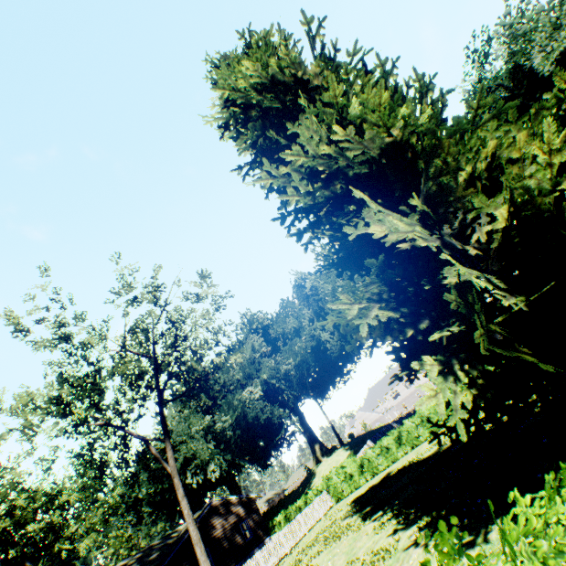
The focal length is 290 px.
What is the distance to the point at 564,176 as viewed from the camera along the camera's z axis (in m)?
4.56

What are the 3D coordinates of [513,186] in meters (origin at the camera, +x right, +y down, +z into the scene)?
(4.03, -1.69, 5.09)

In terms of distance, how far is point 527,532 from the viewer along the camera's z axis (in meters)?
1.65

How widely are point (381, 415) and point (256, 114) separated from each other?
78643mm

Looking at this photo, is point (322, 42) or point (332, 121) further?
point (322, 42)

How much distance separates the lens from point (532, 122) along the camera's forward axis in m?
5.86

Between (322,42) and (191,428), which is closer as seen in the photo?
(322,42)

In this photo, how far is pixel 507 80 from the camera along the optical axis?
24376 millimetres

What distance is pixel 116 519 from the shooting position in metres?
41.0

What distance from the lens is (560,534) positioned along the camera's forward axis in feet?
5.11

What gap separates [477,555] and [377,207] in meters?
5.48

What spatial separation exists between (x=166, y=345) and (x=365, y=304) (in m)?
18.4

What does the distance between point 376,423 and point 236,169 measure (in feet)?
255

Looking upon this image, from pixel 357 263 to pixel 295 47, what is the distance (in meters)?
9.66

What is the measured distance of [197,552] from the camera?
1917cm

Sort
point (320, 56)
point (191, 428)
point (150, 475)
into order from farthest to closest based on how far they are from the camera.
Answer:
point (191, 428) → point (150, 475) → point (320, 56)

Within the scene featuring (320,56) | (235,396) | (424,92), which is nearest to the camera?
(424,92)

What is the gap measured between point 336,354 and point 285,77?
3086 cm

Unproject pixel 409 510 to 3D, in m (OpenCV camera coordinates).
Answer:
(4.61, 8.30, 10.73)

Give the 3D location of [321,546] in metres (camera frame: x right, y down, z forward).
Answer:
(2.09, 14.26, 15.95)

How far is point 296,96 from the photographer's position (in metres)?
10.8

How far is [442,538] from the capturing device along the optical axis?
201 centimetres

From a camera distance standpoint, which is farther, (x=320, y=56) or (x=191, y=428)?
(x=191, y=428)
